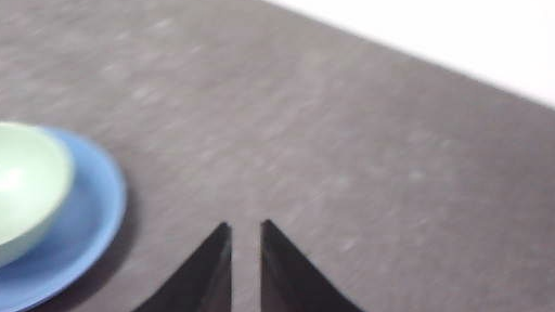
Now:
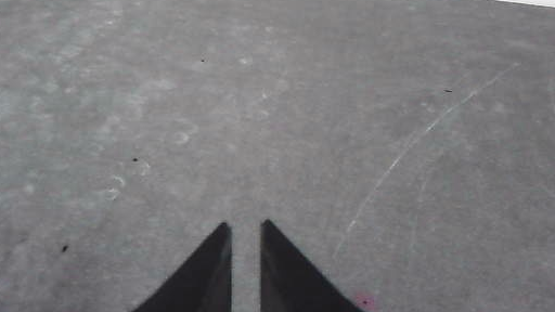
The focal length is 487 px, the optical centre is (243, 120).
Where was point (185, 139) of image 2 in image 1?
[347, 245]
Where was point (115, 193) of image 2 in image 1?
hidden
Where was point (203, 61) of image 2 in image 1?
[378, 165]
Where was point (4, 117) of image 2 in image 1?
[224, 183]
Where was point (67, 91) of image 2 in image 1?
[268, 170]
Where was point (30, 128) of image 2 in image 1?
[239, 198]
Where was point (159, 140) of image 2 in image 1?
[327, 240]
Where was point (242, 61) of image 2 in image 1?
[413, 174]
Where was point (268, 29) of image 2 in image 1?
[446, 143]
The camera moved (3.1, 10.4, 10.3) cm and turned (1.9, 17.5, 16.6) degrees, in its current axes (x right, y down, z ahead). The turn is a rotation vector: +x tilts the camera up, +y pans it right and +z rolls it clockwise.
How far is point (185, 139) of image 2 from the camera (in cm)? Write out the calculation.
Same point in image 1: (347, 245)
Lens distortion: small
Without the rotation = (347, 245) rotated by (-1.9, -17.5, -16.6) degrees = (232, 245)
Parallax in y = 245 - 139 = 106 px
Pixels from centre = 245 - 120 = 125 px
Depth = (focal length * move down - pixels from centre * move ahead) / parallax = (487 * 10.4 - 125 * 10.3) / 106 = (5064.8 - 1287.5) / 106 = 3777.3 / 106 = 35.6 cm
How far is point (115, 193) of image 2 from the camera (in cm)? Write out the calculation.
Same point in image 1: hidden, so can't triangulate
Depth by eye ~ 30.1 cm
